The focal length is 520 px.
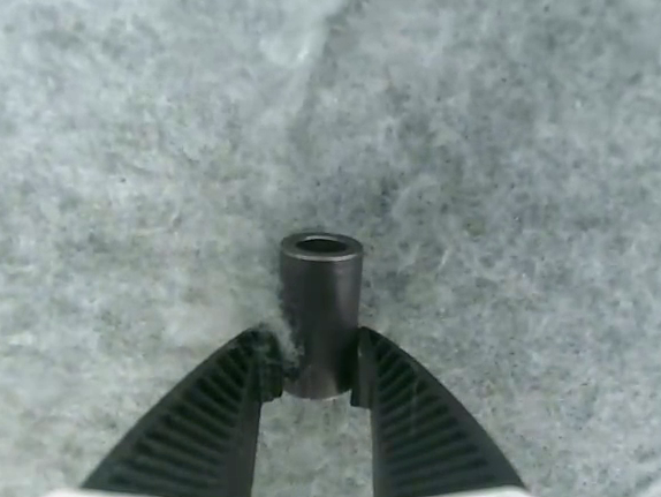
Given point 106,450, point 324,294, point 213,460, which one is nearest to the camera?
point 213,460

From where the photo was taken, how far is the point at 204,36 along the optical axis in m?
0.115

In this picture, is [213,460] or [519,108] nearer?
[213,460]

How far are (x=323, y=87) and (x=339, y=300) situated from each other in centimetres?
4.8

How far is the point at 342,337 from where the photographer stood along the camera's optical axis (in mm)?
115

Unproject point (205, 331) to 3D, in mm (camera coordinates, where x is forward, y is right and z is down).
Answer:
(128, -30, 20)

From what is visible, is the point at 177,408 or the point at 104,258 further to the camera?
the point at 104,258

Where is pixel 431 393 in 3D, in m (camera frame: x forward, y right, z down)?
(0.099, 0.019, 0.028)

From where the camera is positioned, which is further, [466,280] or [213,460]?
[466,280]

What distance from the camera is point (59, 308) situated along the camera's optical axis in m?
0.126

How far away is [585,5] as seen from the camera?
0.373 feet

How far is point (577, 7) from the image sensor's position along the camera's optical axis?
114mm

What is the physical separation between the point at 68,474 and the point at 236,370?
0.064 meters

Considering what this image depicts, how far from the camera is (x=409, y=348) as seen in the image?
13.0cm

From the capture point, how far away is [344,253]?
10.9cm

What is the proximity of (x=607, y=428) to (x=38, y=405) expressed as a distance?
0.480 ft

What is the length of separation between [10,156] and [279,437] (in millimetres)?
92

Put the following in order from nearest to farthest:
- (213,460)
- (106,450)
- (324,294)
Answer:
(213,460)
(324,294)
(106,450)

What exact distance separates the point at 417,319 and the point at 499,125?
50 mm

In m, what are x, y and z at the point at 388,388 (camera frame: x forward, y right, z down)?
(0.103, 0.012, 0.028)

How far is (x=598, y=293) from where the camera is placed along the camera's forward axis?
0.419 ft

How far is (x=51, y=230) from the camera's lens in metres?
0.123
